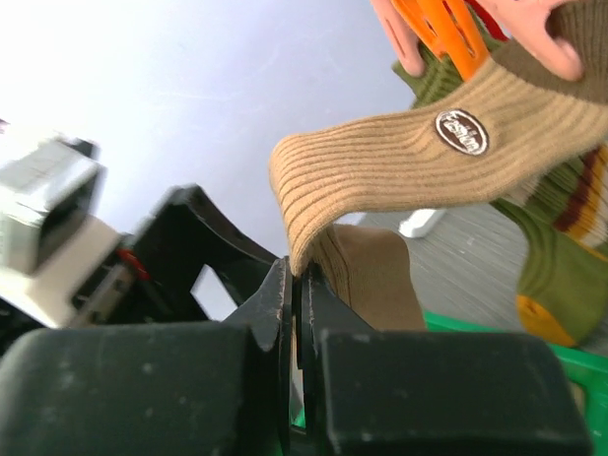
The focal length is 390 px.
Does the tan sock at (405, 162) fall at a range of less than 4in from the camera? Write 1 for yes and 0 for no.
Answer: 0
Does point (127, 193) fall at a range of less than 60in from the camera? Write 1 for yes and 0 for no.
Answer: 1
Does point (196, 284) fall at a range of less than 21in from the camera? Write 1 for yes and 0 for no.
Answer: 1
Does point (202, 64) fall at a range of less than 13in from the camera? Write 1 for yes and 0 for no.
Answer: 0
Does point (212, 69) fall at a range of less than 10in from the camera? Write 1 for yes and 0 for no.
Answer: 0
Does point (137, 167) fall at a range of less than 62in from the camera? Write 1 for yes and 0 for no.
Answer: 1
